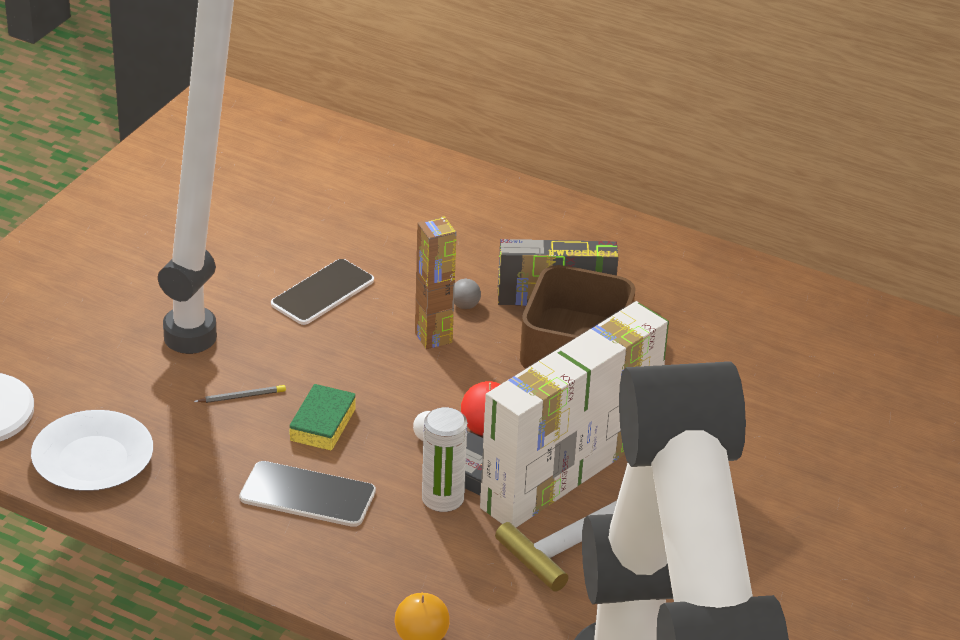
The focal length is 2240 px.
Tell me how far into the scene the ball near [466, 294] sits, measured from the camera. 10.2 feet
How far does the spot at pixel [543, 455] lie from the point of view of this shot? 9.0 feet
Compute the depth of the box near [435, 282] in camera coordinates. 9.8 feet
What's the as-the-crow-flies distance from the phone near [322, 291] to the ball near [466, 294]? 0.7 feet
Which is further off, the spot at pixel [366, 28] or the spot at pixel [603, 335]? the spot at pixel [366, 28]
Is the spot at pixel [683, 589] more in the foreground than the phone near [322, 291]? yes
